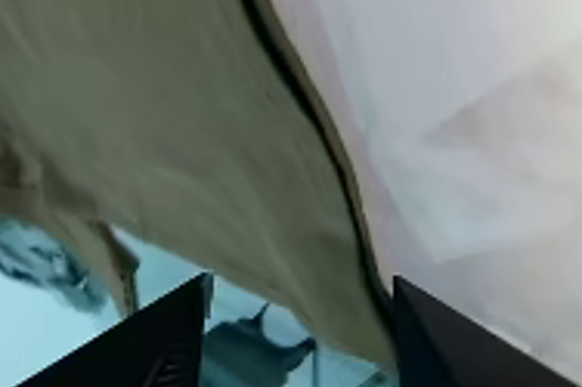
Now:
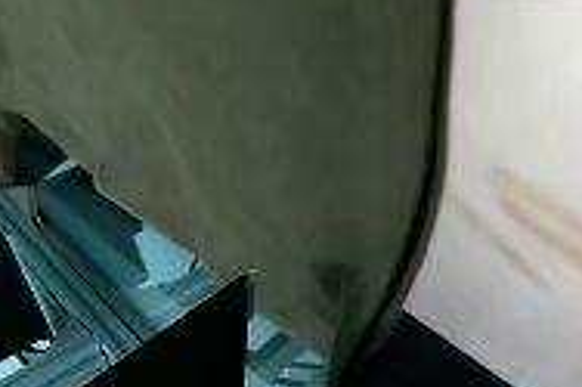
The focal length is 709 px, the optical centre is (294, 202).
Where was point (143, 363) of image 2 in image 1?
on the gripper
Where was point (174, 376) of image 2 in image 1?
on the gripper
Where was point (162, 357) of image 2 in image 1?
on the gripper
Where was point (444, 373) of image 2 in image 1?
on the gripper
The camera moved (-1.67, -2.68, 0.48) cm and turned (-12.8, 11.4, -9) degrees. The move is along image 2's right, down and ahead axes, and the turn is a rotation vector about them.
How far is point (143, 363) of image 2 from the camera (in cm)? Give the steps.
Same point in image 1: it moves with the camera, so can't triangulate
Estimated depth ≈ 13.9 cm
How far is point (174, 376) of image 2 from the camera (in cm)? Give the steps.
Same point in image 1: it moves with the camera, so can't triangulate
Estimated depth ≈ 13.4 cm
